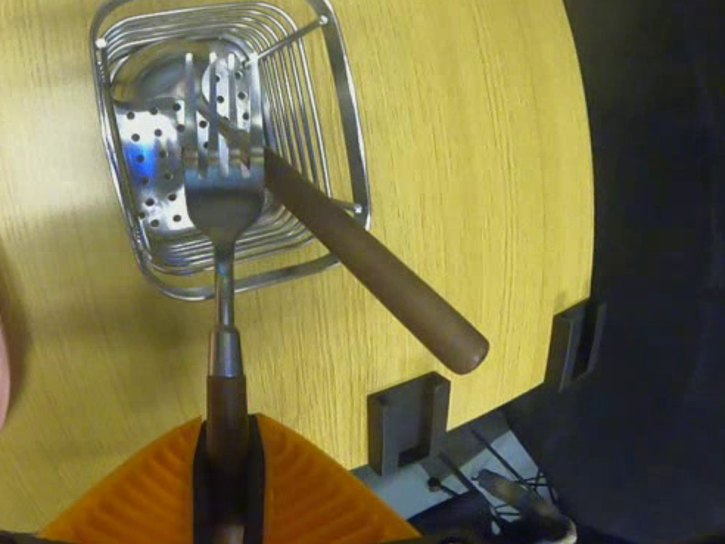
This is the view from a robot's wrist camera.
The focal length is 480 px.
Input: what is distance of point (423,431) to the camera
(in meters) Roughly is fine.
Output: 0.33 meters
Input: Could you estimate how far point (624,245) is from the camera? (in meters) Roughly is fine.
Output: 0.46 meters
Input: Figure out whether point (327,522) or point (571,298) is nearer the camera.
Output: Point (327,522)
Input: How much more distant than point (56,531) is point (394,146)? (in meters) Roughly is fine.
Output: 0.20 meters
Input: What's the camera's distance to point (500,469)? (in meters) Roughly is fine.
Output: 1.34 meters
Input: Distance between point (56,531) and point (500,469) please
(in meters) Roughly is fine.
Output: 1.50 meters
